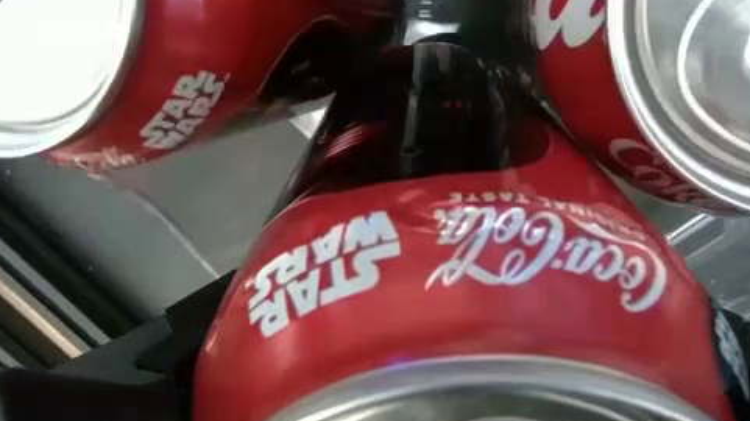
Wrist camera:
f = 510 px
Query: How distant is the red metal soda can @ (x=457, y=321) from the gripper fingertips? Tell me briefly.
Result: Measured at the fingertips, my distance to the red metal soda can @ (x=457, y=321) is 2.2 inches.
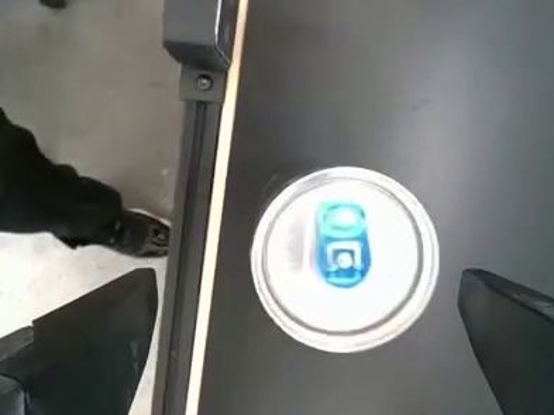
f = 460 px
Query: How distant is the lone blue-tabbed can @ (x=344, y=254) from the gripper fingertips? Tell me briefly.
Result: Measured at the fingertips, my distance to the lone blue-tabbed can @ (x=344, y=254) is 0.9 inches.
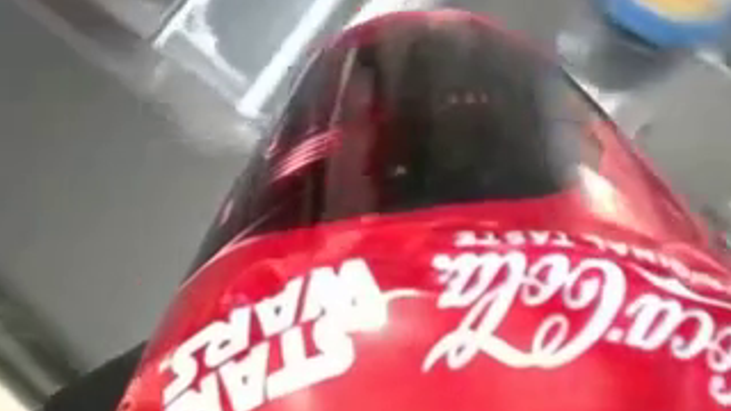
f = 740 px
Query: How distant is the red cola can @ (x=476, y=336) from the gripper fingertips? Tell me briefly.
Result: Measured at the fingertips, my distance to the red cola can @ (x=476, y=336) is 2.2 inches.
